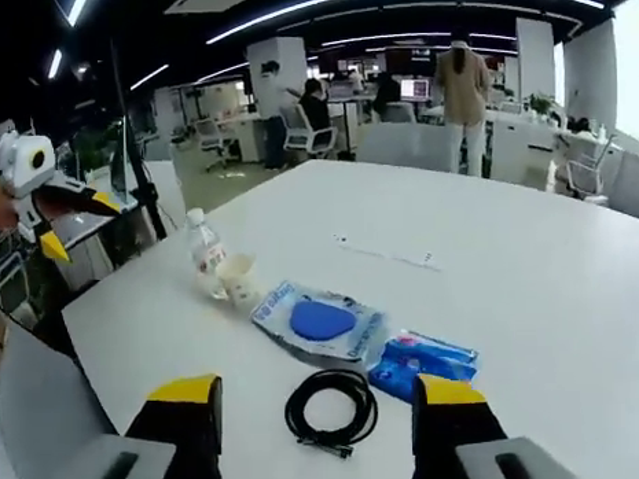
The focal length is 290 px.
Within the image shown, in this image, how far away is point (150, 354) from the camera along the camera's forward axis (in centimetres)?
41.8

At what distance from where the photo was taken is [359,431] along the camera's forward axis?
0.919 feet

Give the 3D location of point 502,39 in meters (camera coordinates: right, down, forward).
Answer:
(3.488, -3.832, 3.671)

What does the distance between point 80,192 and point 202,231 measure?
229mm

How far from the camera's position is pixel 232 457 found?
0.27 m

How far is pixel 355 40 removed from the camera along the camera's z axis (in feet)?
15.40

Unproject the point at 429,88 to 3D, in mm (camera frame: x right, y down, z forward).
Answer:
(1305, -1792, 2925)

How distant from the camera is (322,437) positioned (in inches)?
10.91

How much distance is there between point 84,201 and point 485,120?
3.10 metres

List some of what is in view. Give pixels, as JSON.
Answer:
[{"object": "clear bottle", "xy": [208, 254]}]

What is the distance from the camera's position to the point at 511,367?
1.051 ft

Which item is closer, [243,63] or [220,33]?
[220,33]

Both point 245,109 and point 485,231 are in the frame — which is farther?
point 245,109

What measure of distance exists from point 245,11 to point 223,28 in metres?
0.54

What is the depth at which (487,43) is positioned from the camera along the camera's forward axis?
3.89 m

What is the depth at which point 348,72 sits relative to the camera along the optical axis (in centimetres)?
329.6

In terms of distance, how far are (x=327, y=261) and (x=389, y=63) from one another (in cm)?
328.9

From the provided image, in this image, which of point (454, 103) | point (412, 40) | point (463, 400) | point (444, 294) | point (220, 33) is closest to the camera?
point (463, 400)
